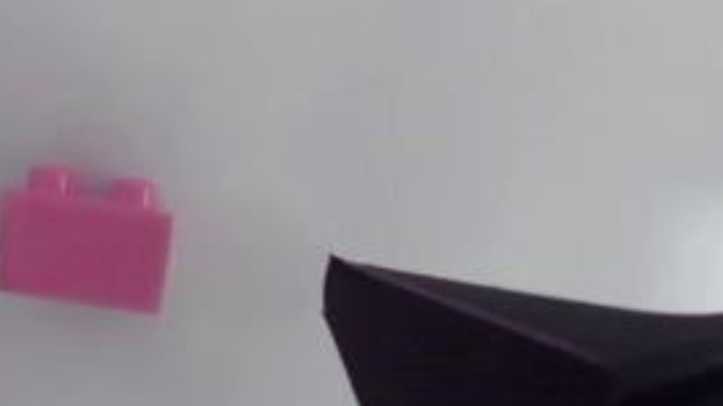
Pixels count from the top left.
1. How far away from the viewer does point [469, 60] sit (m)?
I'd say 0.159 m.
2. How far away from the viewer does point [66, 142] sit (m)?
I'd say 0.124 m.
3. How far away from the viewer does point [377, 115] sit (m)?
I'd say 0.150 m.
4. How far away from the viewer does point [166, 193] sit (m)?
I'd say 0.133 m.
